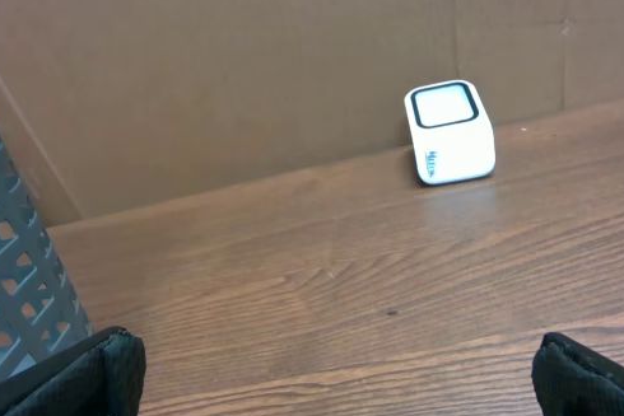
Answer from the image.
1. Before grasping the grey basket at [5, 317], does the gripper need to go left?
yes
2. remaining fingertip advance to the grey basket? I need it in cm.
About 9.8 centimetres.
